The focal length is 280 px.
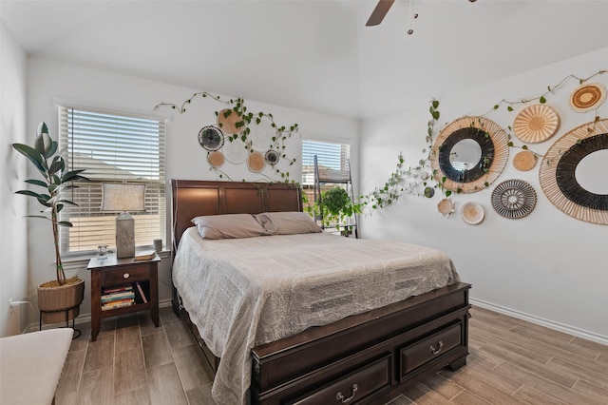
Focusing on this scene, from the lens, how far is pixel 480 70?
317cm

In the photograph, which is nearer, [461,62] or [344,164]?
[461,62]

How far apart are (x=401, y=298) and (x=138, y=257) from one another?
2.43 meters

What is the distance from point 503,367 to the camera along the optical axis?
2.11 m

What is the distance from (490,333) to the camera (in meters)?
2.67

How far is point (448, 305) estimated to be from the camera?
2.05 metres

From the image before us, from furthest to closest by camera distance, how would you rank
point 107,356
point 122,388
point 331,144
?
point 331,144 → point 107,356 → point 122,388

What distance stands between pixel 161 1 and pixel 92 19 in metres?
0.64

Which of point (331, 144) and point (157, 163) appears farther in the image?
point (331, 144)

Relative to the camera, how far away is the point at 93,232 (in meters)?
2.96

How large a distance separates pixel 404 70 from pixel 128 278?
152 inches

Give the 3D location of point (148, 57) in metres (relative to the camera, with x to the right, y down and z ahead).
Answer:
(-1.60, -1.49, 2.89)

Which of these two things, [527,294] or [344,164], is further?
[344,164]

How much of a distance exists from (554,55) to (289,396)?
3.68 m

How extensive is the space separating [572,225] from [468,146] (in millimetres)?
1299

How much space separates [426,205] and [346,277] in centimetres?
275

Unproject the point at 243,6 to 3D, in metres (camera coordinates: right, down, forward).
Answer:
(-0.58, -1.88, 2.69)

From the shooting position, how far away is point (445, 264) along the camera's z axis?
2141 millimetres

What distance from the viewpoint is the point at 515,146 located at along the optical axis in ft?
9.98

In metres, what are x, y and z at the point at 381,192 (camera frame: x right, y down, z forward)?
(1.26, -0.16, 4.58)

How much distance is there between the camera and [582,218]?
2.59 meters

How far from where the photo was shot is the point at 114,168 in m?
3.04

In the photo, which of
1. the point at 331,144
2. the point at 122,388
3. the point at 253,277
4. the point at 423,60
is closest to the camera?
the point at 253,277
